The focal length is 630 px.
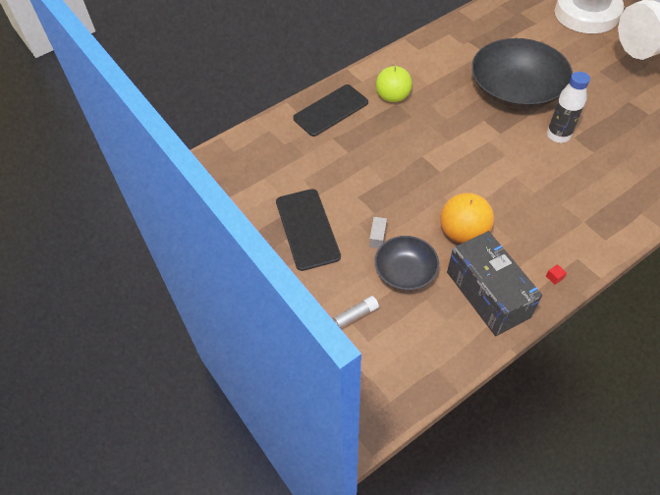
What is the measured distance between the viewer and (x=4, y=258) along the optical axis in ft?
6.506

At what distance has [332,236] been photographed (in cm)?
103.8

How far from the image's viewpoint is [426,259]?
1.004 m

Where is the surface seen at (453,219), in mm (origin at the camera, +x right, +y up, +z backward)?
(192, 44, -982)

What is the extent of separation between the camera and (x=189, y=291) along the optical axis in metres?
1.069

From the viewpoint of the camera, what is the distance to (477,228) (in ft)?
3.202

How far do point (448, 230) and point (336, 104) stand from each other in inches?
14.66

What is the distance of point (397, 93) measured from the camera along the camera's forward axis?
1.181 meters

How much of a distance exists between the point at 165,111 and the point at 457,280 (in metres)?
1.680

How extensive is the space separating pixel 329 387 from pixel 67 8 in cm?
53.5

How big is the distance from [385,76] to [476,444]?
3.199 ft

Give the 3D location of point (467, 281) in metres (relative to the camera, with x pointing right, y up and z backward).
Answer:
(0.206, -0.051, -0.944)

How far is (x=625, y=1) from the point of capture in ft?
4.511

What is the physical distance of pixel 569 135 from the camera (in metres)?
1.137

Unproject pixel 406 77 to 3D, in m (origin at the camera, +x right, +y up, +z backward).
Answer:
(0.143, 0.319, -1.179)

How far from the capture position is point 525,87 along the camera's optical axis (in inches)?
48.33

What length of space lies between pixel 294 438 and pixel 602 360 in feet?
3.748

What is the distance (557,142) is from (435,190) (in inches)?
9.94
